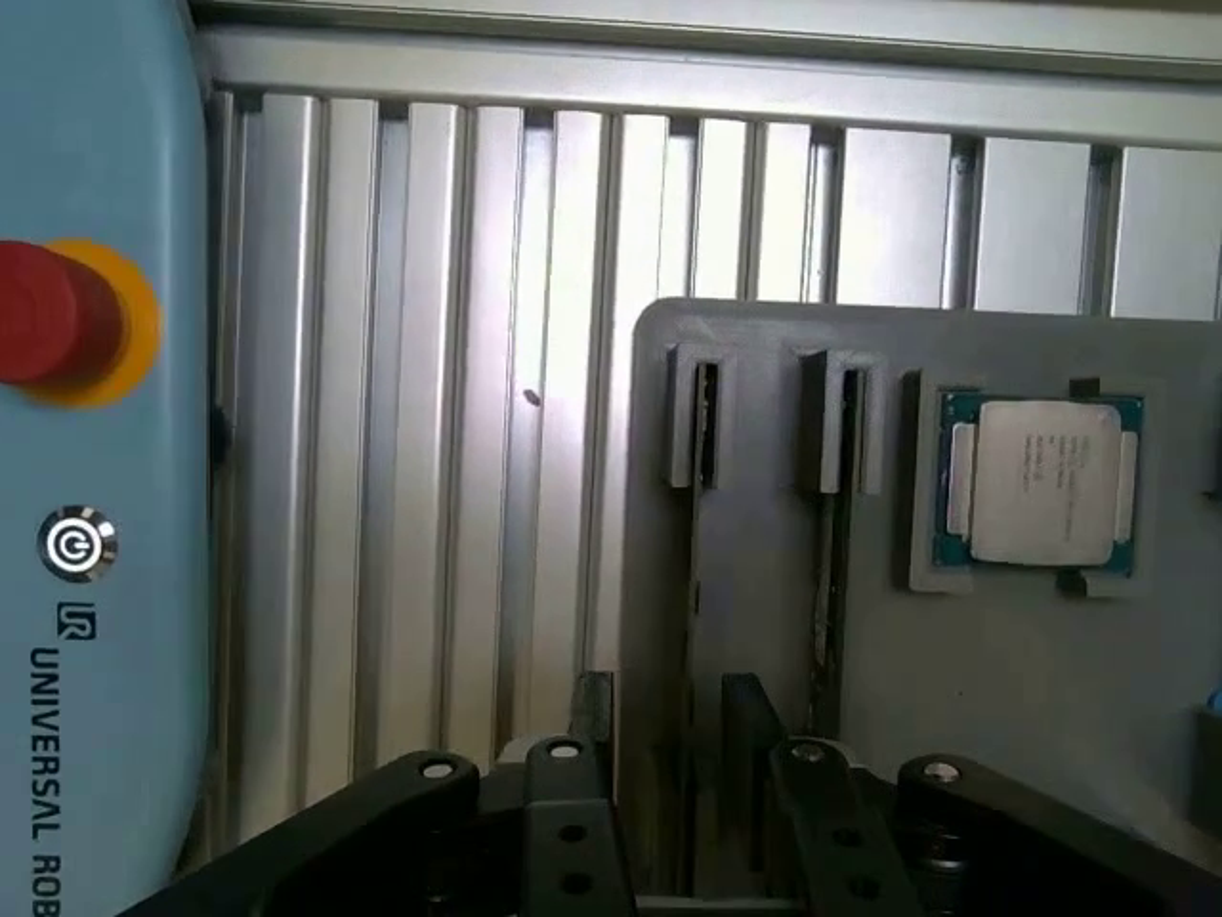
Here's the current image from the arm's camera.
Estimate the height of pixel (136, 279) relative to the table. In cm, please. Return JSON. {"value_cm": 4.5}
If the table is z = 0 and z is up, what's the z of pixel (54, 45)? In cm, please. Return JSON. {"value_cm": 4.7}
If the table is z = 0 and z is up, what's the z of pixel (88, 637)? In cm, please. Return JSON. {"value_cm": 4.0}
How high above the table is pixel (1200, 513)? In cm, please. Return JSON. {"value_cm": 0.0}
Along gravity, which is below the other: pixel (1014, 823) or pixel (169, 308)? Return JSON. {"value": "pixel (169, 308)"}
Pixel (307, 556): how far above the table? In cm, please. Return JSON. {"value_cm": 0.0}
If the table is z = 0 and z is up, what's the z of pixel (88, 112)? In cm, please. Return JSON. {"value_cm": 4.6}
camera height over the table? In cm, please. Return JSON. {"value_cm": 20.8}
